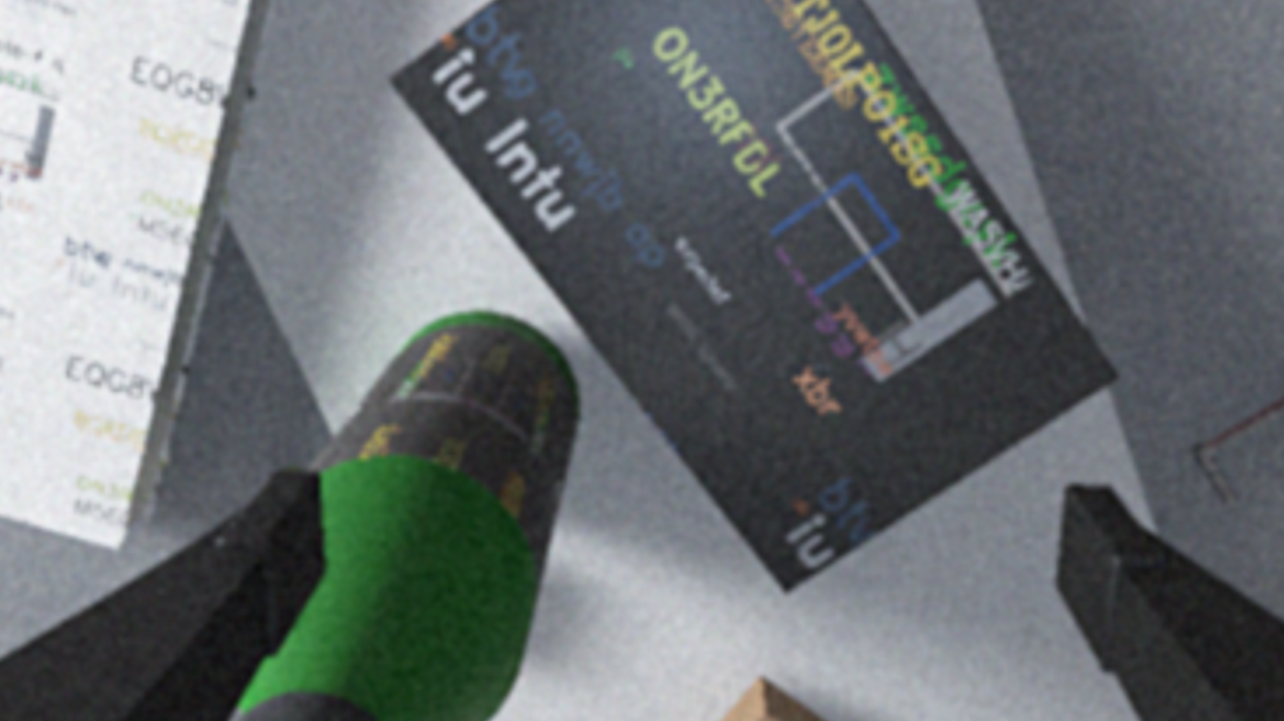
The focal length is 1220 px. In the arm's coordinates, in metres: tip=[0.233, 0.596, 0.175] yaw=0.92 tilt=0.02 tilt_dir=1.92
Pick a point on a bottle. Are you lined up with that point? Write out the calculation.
Bottle: at (397, 607)
Where the gripper would land: (687, 234)
Offset right in the image ≈ -0.051 m
Offset up in the image ≈ -0.047 m
Image right, in the arm's axes = (cos(yaw), sin(yaw)) = (cos(0.92), sin(0.92)) = (0.606, 0.796)
Image up, in the arm's axes = (-sin(yaw), cos(yaw)) = (-0.796, 0.606)
Move = offset right × image right + offset up × image up = -0.051 × (0.606, 0.796) + (-0.047) × (-0.796, 0.606) = (0.007, -0.069) m
New position = tip + move = (0.233, 0.596) + (0.007, -0.069) = (0.240, 0.527) m
Length of the move = √(0.007² + (-0.069)²) = 0.069 m
Lined up (within 0.02 m)? 0.069 ≥ 0.02, so no
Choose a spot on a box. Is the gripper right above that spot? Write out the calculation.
Box: at (753, 211)
Where the gripper would land: (687, 234)
Offset right in the image ≈ 0.017 m
Offset up in the image ≈ 0.006 m
Image right, in the arm's axes = (cos(yaw), sin(yaw)) = (cos(0.92), sin(0.92)) = (0.606, 0.796)
Image up, in the arm's axes = (-sin(yaw), cos(yaw)) = (-0.796, 0.606)
Move = offset right × image right + offset up × image up = 0.017 × (0.606, 0.796) + 0.006 × (-0.796, 0.606) = (0.006, 0.017) m
New position = tip + move = (0.233, 0.596) + (0.006, 0.017) = (0.239, 0.613) m
Length of the move = √(0.006² + 0.017²) = 0.018 m
Lined up (within 0.02 m)? 0.018 < 0.02, so yes
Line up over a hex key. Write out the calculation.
Hex key: at (1257, 421)
Where the gripper would land: (687, 234)
Offset right in the image ≈ 0.174 m
Offset up in the image ≈ -0.065 m
Image right, in the arm's axes = (cos(yaw), sin(yaw)) = (cos(0.92), sin(0.92)) = (0.606, 0.796)
Image up, in the arm's axes = (-sin(yaw), cos(yaw)) = (-0.796, 0.606)
Move = offset right × image right + offset up × image up = 0.174 × (0.606, 0.796) + (-0.065) × (-0.796, 0.606) = (0.157, 0.099) m
New position = tip + move = (0.233, 0.596) + (0.157, 0.099) = (0.390, 0.695) m
Length of the move = √(0.157² + 0.099²) = 0.186 m
Lined up already (within 0.02 m)? 0.186 ≥ 0.02, so no
